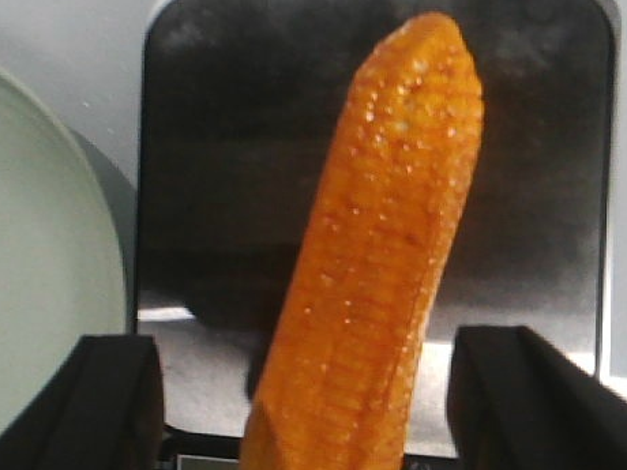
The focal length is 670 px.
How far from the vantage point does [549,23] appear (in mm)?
191

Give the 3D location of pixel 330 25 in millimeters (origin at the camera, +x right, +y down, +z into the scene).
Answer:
(5, -63, 199)

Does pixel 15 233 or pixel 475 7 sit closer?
pixel 475 7

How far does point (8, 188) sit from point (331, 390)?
15.6 cm

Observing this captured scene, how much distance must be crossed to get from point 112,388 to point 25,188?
0.577ft

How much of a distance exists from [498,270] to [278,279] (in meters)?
0.07

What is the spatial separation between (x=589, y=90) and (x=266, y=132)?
93mm

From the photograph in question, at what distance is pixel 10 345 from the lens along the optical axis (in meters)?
0.25

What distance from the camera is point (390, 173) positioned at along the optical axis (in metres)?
0.16

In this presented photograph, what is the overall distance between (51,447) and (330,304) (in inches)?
3.53

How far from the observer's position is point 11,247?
0.825 feet

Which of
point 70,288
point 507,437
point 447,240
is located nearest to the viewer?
point 507,437

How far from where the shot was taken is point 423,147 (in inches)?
6.39

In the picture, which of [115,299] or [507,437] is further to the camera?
[115,299]

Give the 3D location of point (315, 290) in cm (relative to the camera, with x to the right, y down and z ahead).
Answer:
(0.0, 1.4, 16.7)

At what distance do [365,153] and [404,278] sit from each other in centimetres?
3.2

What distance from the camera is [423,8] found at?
19.5 centimetres

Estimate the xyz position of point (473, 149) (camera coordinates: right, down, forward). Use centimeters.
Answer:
(4.0, -2.1, 16.8)

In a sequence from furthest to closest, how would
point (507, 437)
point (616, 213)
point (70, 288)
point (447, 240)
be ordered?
point (70, 288) → point (616, 213) → point (447, 240) → point (507, 437)

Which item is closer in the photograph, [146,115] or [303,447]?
[303,447]

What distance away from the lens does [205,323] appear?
0.21 meters

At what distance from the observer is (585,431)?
3.43 inches

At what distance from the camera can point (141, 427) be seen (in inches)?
3.91
